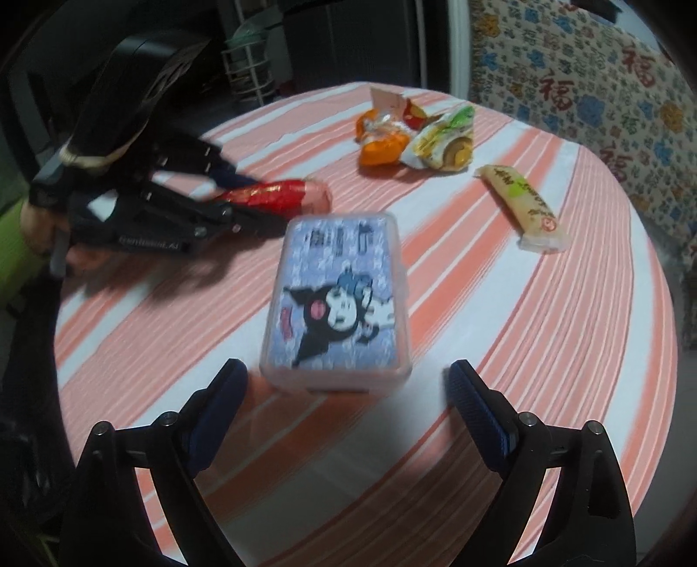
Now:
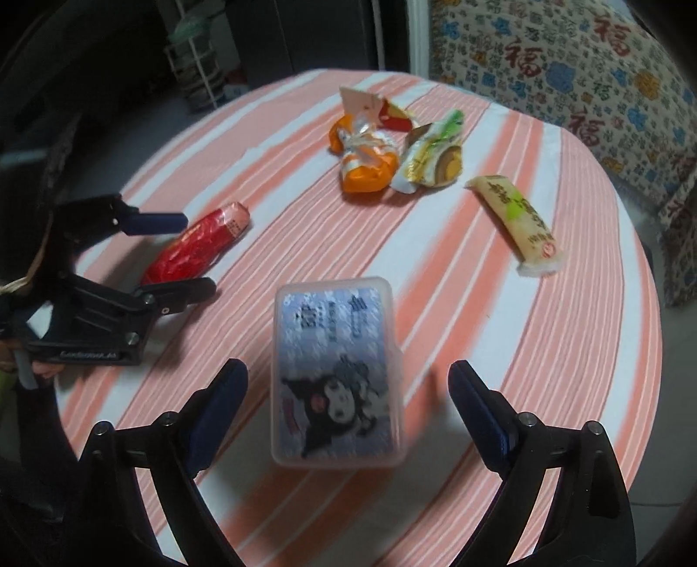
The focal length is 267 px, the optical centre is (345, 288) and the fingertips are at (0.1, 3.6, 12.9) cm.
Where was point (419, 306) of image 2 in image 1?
[417, 253]
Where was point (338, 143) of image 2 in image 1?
[362, 129]
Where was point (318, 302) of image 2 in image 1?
[328, 228]
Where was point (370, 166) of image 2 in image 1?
[382, 140]
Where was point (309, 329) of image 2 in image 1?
[316, 248]
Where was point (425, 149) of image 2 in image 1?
[434, 133]
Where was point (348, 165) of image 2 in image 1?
[365, 141]
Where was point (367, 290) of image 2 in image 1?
[375, 219]
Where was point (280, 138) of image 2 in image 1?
[315, 129]
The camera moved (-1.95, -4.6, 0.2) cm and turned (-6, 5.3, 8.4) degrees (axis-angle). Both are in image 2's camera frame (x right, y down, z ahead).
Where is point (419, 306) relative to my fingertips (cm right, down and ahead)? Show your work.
Match in image 1: (417, 253)
Lens distortion: small
Corrected for the turn = (417, 253) rotated by (6, -5.3, -8.4) degrees = (384, 217)
Parallax in y = 217 − 306 = -89 px
Pixels from centre = 217 − 288 = -71 px
Depth = (focal length × move down − pixels from centre × move ahead) ÷ parallax = (267 × (-4.6) − (-71) × 0.2) ÷ (-89) = (-1228.2 − (-14.2)) ÷ (-89) = -1214 ÷ (-89) = 13.6 cm
Right of the camera = (x − centre x) × depth ÷ focal length = (419 − 345) × 13.6 ÷ 267 = 3.8 cm
Down from the camera = (y − centre y) × depth ÷ focal length = (306 − 288) × 13.6 ÷ 267 = 0.9 cm
From the fingertips = (right, down, depth) − fingertips = (3.8, 0.9, 13.6) − (0.1, 3.6, 12.9) = (3.7, -2.7, 0.7) cm
Between the fingers? no
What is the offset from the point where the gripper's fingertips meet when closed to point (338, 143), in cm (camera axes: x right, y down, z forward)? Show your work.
Match in image 1: (362, 129)
Lens distortion: too large to triangulate
Estimated depth ≈ 19.9 cm
Right of the camera ≈ -0.5 cm
Down from the camera ≈ -12.0 cm
From the fingertips = (right, down, depth) − fingertips = (-0.5, -12.0, 19.9) − (0.1, 3.6, 12.9) = (-0.6, -15.6, 7.0) cm
Between the fingers? no
